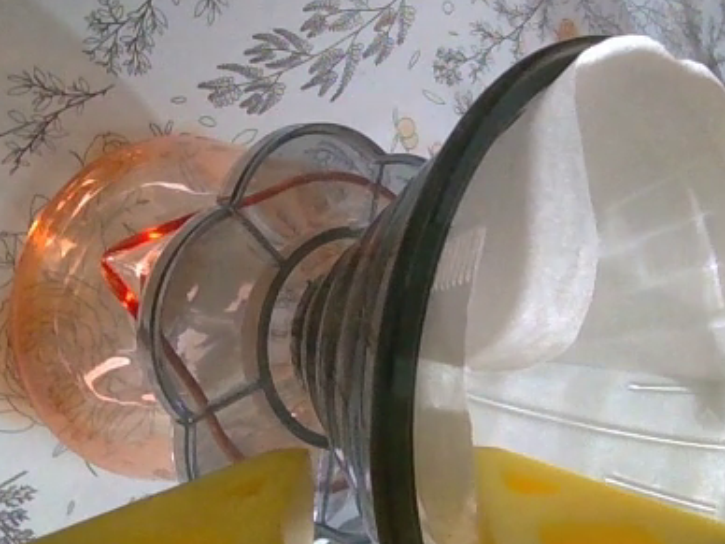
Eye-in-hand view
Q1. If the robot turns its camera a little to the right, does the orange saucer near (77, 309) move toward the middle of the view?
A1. No.

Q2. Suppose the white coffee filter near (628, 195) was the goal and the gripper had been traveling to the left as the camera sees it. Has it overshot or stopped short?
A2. Overshot.

